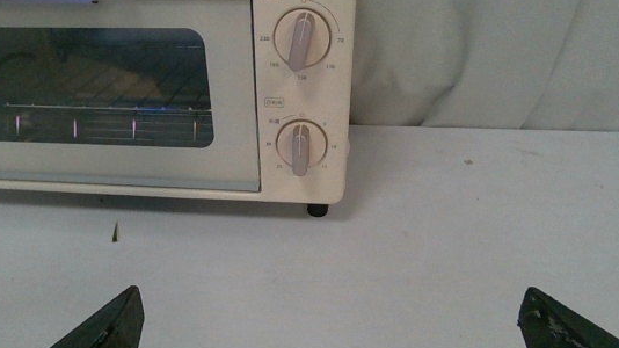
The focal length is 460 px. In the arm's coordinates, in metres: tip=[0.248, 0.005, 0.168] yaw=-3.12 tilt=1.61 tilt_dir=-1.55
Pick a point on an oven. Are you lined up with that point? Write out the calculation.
Oven: pixel (87, 172)
Going straight down, the gripper lands: below the image
Error right in the image ~ -0.170 m
Error up in the image ~ 0.258 m
Image right, in the arm's axes = (cos(yaw), sin(yaw)) = (cos(-3.12), sin(-3.12)) = (-1.000, -0.022)
Image up, in the arm's axes = (-sin(yaw), cos(yaw)) = (0.022, -1.000)
Move = error right * image right + error up * image up = -0.170 * (-1.000, -0.022) + 0.258 * (0.022, -1.000) = (0.176, -0.254) m
Goal = tip + move = (0.248, 0.005) + (0.176, -0.254) = (0.424, -0.249) m
Length of the move = sqrt(0.176**2 + (-0.254)**2) = 0.309 m
Lined up (within 0.02 m)? 0.309 >= 0.02, so no
